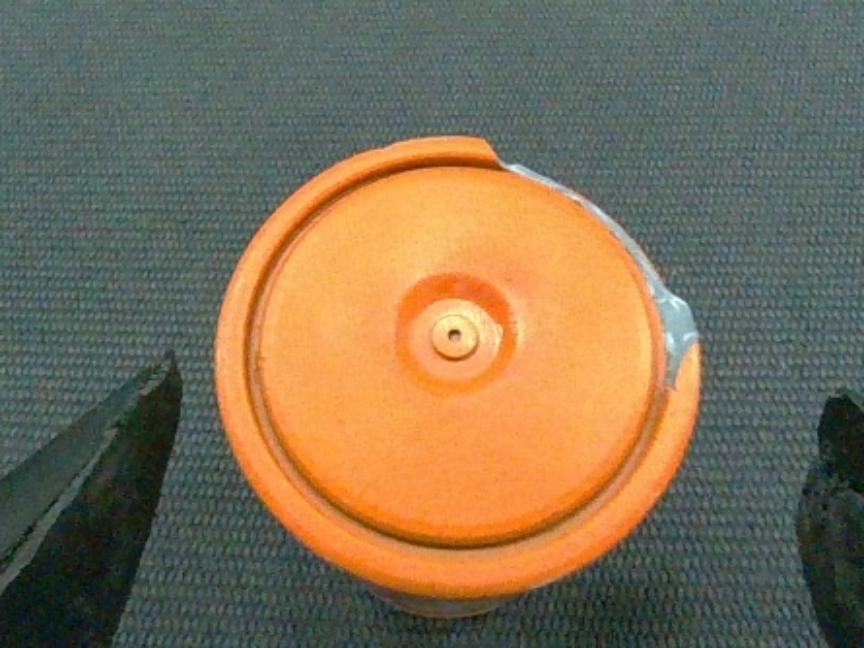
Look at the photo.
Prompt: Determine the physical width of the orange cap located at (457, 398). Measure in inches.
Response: 1.8 inches

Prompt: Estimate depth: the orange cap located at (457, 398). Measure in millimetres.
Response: 73 millimetres

